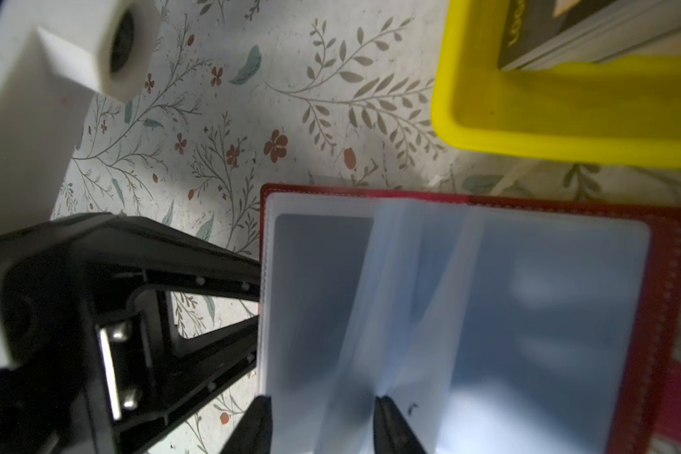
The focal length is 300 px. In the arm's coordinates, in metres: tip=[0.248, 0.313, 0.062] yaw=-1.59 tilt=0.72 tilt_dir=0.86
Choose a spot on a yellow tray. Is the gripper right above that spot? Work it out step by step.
Yellow tray: at (670, 112)
Going straight down, the gripper lands at: (389, 359)
Error right in the picture ≈ 0.084 m
Error up in the picture ≈ 0.086 m
Picture right, in the arm's axes = (cos(yaw), sin(yaw)) = (cos(-1.59), sin(-1.59)) = (-0.019, -1.000)
Picture up, in the arm's axes = (-sin(yaw), cos(yaw)) = (1.000, -0.019)
Move = error right × picture right + error up × picture up = 0.084 × (-0.019, -1.000) + 0.086 × (1.000, -0.019) = (0.084, -0.086) m
Goal = tip + move = (0.248, 0.313) + (0.084, -0.086) = (0.332, 0.227) m
Length of the move = √(0.084² + (-0.086)²) = 0.120 m
Lined up (within 0.02 m)? 0.120 ≥ 0.02, so no
